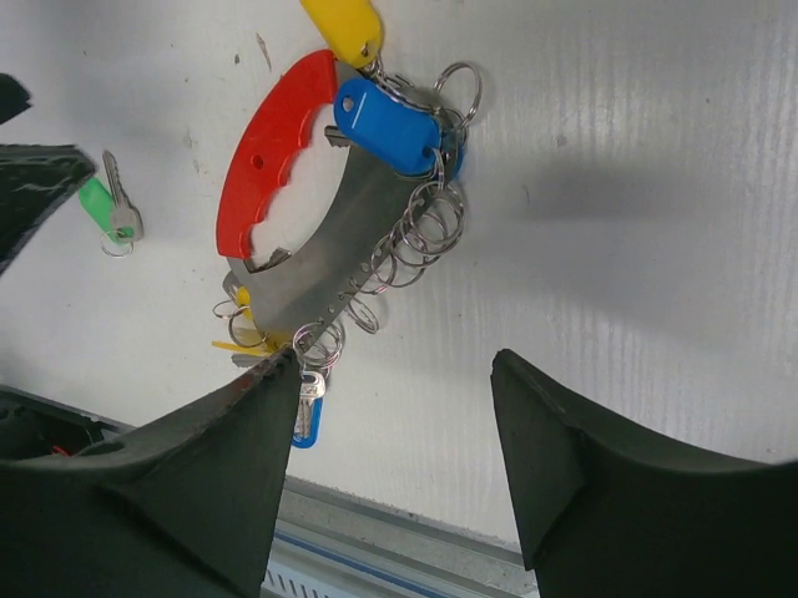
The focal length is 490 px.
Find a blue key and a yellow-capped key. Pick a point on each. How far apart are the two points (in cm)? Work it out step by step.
Blue key: at (400, 133), depth ≈ 17.5 cm
Yellow-capped key: at (350, 25), depth ≈ 18.1 cm
Gap across the image ≈ 4.7 cm
Depth gap = 18.1 − 17.5 = 0.6 cm
Total distance = √(gap across the image² + depth gap²) = √(4.7² + 0.6²) = 4.7 cm
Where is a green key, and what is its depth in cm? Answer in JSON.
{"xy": [95, 198], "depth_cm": 29.4}
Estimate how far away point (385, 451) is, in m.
0.255
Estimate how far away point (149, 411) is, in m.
0.358
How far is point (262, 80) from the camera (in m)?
0.212
